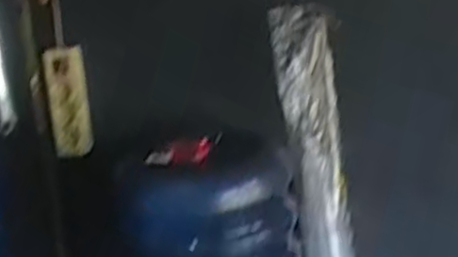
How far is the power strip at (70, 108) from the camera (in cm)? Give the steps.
Opposite edges: (60, 46), (76, 157)
Actual size ≈ 19.4 cm
Size in the image = √((76 - 60)² + (157 - 46)²) = 112 px
Focal length ≈ 720 px
Depth = focal length · actual size / size in the image = 720 · 19.4 / 112 = 124.7 cm
